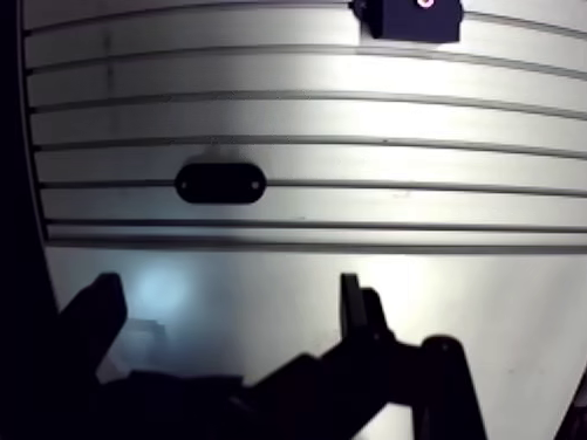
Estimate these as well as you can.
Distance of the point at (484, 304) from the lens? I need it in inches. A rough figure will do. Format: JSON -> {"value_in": 21}
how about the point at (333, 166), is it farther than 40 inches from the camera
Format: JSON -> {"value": false}
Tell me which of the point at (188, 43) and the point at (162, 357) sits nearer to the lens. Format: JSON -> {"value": "point at (188, 43)"}
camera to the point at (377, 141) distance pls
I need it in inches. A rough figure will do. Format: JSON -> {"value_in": 19}
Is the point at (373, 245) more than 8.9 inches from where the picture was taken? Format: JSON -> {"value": true}
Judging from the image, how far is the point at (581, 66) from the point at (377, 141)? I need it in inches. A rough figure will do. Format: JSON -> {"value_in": 11}
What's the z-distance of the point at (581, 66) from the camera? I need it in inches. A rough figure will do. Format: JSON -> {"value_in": 17}
